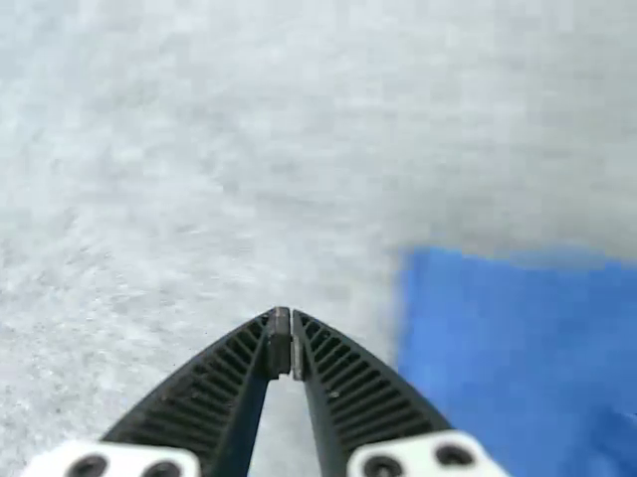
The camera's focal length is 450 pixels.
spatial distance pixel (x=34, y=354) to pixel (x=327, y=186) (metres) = 0.155
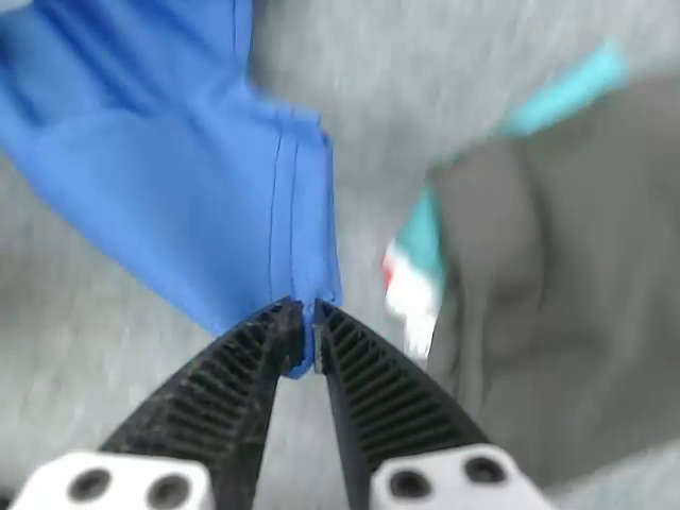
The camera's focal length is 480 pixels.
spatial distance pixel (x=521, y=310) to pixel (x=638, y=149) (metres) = 0.074
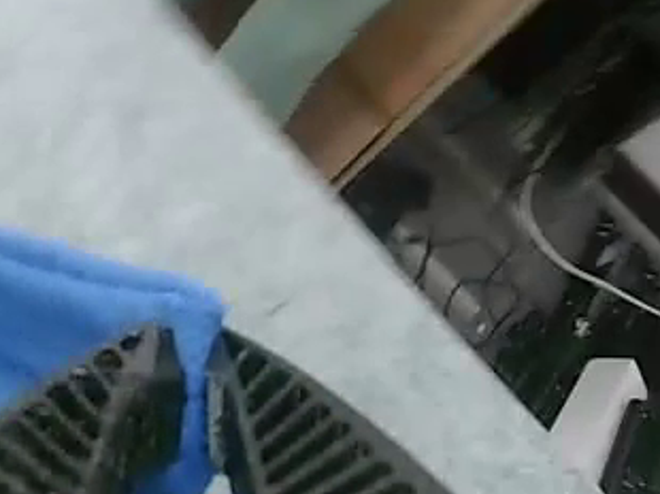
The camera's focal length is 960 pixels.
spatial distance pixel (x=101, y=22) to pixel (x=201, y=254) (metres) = 0.126
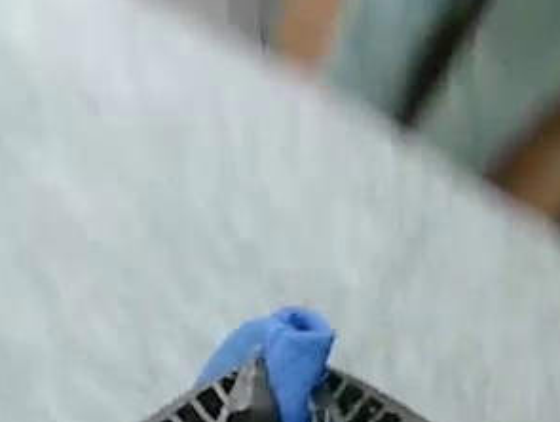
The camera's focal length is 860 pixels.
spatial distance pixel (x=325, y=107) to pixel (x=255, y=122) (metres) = 0.043
